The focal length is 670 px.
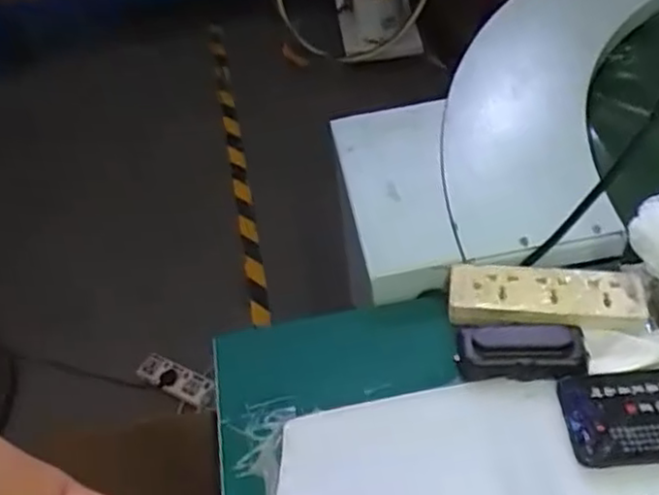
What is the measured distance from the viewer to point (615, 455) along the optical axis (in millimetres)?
519

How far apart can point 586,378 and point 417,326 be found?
15.3 cm

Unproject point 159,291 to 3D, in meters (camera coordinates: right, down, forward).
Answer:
(-0.558, 0.145, 2.202)

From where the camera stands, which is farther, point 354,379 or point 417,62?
point 417,62

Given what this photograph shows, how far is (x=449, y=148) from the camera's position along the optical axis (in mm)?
806

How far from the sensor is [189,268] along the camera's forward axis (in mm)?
2112

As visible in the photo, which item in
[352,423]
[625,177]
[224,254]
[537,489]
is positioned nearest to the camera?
[537,489]

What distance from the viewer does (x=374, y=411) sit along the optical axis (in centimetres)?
56.9

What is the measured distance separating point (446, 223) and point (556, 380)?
0.32m

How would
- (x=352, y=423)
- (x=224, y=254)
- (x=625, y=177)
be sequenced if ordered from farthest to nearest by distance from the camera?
(x=224, y=254), (x=625, y=177), (x=352, y=423)

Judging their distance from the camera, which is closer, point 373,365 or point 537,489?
point 537,489

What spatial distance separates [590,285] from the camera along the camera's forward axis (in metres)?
0.60

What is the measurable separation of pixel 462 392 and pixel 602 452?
4.53 inches

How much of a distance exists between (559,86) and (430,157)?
0.26 metres

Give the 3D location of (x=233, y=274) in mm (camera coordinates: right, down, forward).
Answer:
(-292, 81, 2032)

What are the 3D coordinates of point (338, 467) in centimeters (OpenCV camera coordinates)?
(0.7, 17.6, 53.9)

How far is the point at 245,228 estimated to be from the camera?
1.96 metres

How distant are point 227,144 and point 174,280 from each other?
0.49m

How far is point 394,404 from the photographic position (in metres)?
0.57

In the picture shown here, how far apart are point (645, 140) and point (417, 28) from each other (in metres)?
1.41

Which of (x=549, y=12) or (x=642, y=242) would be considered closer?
(x=642, y=242)

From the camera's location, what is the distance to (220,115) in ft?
7.69

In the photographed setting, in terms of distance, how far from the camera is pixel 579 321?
59.1cm
